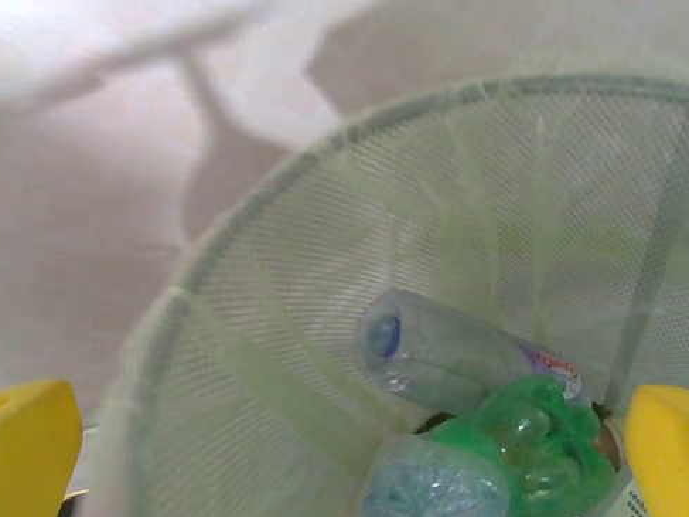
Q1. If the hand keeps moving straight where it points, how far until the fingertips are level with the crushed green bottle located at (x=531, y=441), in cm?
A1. Measured along the approach axis, the fingertips are short of the crushed green bottle located at (x=531, y=441) by 10.9 cm.

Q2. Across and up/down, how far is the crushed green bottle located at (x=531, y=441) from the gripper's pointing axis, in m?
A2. To line the gripper up with the crushed green bottle located at (x=531, y=441) in its own frame, it should move 0.079 m to the right and 0.129 m down.

